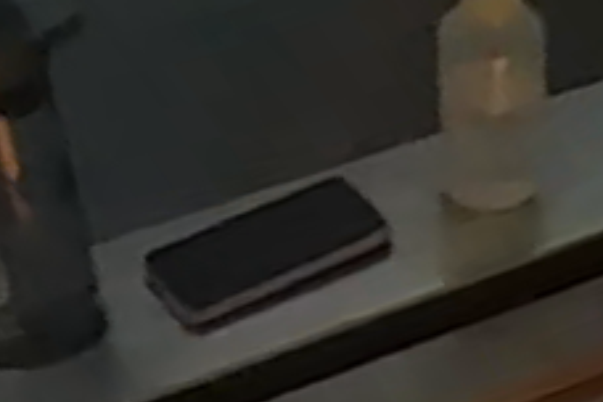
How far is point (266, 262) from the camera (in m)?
0.968
